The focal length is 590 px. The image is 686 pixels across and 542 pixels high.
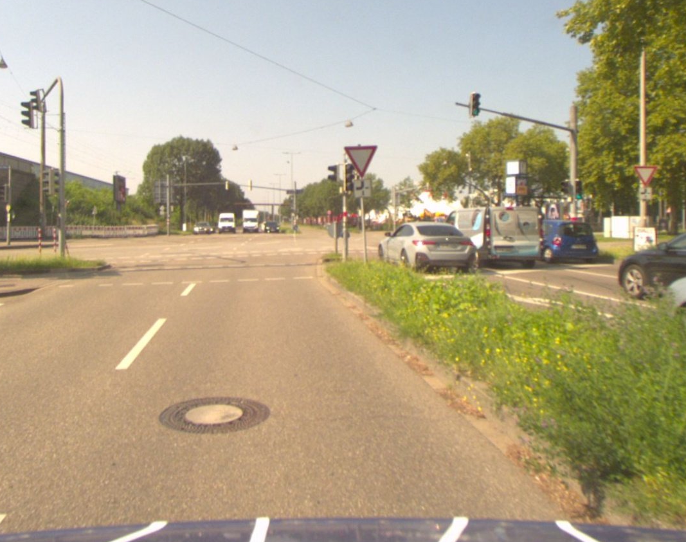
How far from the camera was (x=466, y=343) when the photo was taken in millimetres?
5312

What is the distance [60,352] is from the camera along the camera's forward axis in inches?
282

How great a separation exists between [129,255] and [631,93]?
41.1 m

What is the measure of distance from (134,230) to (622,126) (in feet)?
135

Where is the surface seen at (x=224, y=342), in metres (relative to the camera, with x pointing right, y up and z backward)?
(-1.64, -0.94, -7.69)

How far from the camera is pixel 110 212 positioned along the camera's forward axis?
2198 inches

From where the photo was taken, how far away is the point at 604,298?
1303 cm

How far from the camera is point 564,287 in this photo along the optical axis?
49.0ft

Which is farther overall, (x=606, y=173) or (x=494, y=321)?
(x=606, y=173)

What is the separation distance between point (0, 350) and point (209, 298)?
5010mm

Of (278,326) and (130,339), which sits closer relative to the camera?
(130,339)

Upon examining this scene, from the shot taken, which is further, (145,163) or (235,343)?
(145,163)

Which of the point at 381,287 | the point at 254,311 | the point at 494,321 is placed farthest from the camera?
the point at 381,287

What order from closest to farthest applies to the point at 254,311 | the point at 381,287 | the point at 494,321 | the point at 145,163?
the point at 494,321 → the point at 254,311 → the point at 381,287 → the point at 145,163

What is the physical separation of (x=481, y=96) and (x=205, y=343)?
1678 centimetres

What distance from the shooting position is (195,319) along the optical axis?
948 cm

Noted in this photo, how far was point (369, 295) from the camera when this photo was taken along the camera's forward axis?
10.3 metres

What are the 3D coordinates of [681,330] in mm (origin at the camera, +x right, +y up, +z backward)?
(2489, -427, -4885)

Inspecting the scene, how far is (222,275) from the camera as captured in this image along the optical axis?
16.6m

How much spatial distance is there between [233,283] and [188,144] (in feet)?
212

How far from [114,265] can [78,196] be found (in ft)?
123

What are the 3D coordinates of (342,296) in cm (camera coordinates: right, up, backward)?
(-13, -45, -1084)

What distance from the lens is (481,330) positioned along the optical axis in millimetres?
6365
